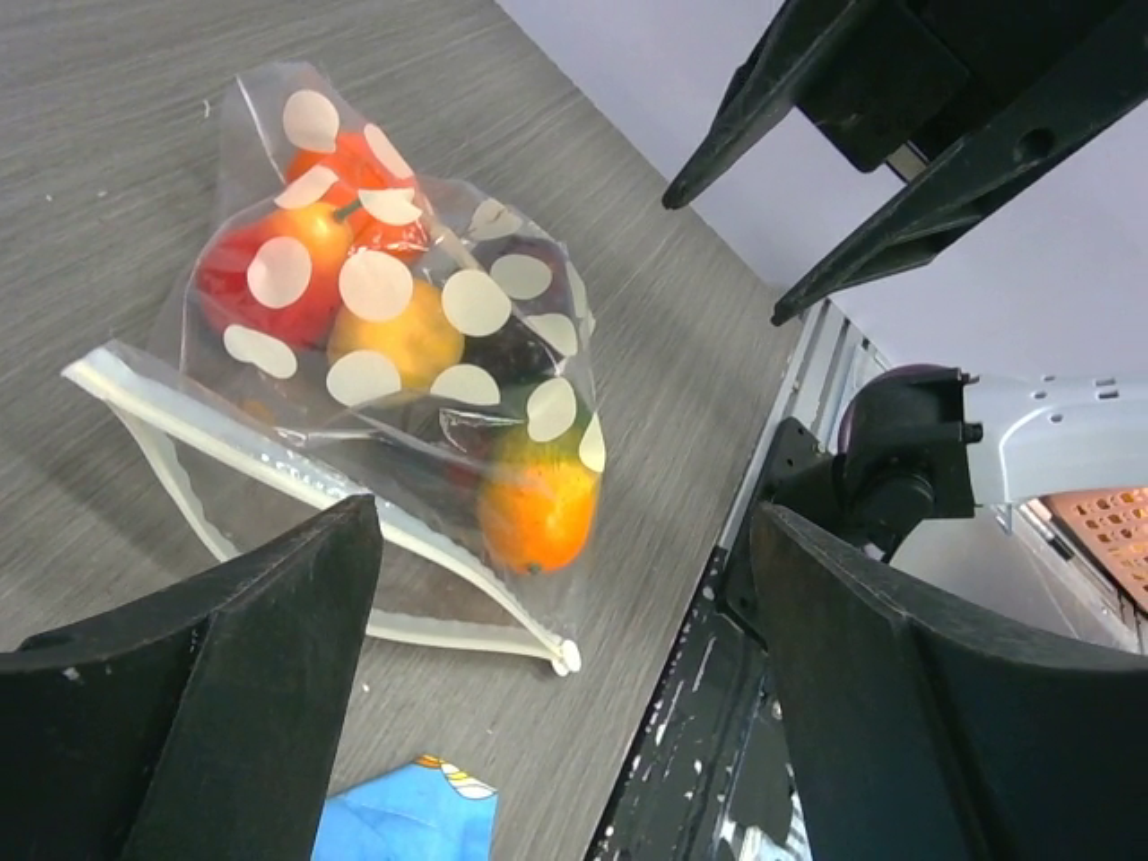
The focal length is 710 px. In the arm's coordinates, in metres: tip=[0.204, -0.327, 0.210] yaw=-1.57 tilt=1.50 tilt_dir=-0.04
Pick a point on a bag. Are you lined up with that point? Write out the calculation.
Bag: pixel (377, 330)
Where the gripper would land, going straight down: (308, 704)
Offset right in the picture ≈ -0.023 m, ignoring height (the point only appears right of the landing spot because of the viewpoint)
Offset up in the picture ≈ 0.128 m
Picture right, in the arm's axes = (cos(yaw), sin(yaw)) = (cos(-1.57), sin(-1.57)) = (0.001, -1.000)
Picture up, in the arm's axes = (-sin(yaw), cos(yaw)) = (1.000, 0.001)
Move = offset right * picture right + offset up * picture up = -0.023 * (0.001, -1.000) + 0.128 * (1.000, 0.001) = (0.128, 0.023) m
Goal = tip + move = (0.204, -0.327) + (0.128, 0.023) = (0.332, -0.304) m
Length of the move = sqrt(0.128^2 + 0.023^2) = 0.130 m
Lined up (within 0.02 m)? 0.130 >= 0.02, so no
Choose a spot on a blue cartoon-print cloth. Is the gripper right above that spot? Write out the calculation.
Blue cartoon-print cloth: pixel (424, 811)
Where the gripper would land, going straight down: (308, 704)
Offset right in the picture ≈ 0.053 m
Offset up in the picture ≈ -0.036 m
Picture right, in the arm's axes = (cos(yaw), sin(yaw)) = (cos(-1.57), sin(-1.57)) = (0.001, -1.000)
Picture up, in the arm's axes = (-sin(yaw), cos(yaw)) = (1.000, 0.001)
Move = offset right * picture right + offset up * picture up = 0.053 * (0.001, -1.000) + (-0.036) * (1.000, 0.001) = (-0.036, -0.053) m
Goal = tip + move = (0.204, -0.327) + (-0.036, -0.053) = (0.168, -0.380) m
Length of the move = sqrt((-0.036)^2 + (-0.053)^2) = 0.064 m
Lined up (within 0.02 m)? 0.064 >= 0.02, so no
